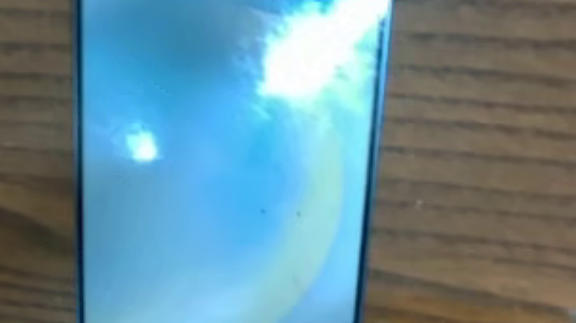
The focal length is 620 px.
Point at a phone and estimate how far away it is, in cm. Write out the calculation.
Location: (234, 0)
Opposite edges: (79, 204), (367, 214)
Size in the image = √((367 - 79)² + (214 - 204)²) = 288 px
True size ≈ 7.3 cm
Distance from the camera = focal length · true size / size in the image = 620 · 7.3 / 288 = 15.7 cm
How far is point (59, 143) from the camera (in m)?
0.16
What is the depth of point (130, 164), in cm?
15.3
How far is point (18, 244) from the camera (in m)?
0.17
